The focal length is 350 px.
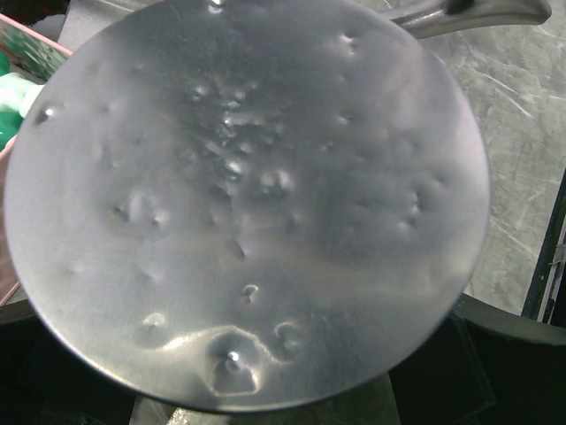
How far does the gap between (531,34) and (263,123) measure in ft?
0.75

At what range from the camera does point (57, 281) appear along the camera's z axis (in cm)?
5.2

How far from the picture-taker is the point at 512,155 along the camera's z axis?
0.573ft

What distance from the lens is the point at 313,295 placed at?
0.174ft

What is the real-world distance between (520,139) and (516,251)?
0.06 metres

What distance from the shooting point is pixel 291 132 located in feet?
0.20

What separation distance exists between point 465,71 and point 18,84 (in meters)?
0.23

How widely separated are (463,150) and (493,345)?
0.114ft

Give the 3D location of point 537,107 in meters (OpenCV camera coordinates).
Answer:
(0.139, -0.058, 0.186)

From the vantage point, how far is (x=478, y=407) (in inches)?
2.69

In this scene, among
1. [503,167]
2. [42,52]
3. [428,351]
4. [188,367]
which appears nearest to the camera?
[188,367]

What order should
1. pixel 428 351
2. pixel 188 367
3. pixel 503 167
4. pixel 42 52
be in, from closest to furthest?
pixel 188 367 → pixel 428 351 → pixel 42 52 → pixel 503 167

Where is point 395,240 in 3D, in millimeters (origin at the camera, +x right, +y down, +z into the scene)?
(18, 4, 56)

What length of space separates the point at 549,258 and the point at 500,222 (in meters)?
0.03

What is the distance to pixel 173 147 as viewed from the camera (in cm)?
6.0

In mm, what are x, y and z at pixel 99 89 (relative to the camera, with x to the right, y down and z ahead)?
(-33, -23, 63)

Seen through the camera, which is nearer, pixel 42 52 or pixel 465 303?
pixel 465 303

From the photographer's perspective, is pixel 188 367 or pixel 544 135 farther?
pixel 544 135

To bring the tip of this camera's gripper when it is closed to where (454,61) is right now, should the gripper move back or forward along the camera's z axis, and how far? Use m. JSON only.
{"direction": "forward", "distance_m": 0.048}

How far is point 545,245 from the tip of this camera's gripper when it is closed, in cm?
12.8

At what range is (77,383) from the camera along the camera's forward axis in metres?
0.08

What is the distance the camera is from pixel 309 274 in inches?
2.12

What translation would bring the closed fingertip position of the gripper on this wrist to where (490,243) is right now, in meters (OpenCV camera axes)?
(0.102, -0.005, 0.008)

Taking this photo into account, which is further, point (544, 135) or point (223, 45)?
point (544, 135)

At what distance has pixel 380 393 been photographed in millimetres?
134

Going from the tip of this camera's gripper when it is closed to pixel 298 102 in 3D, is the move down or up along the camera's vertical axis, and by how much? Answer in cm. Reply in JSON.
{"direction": "up", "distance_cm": 3.8}
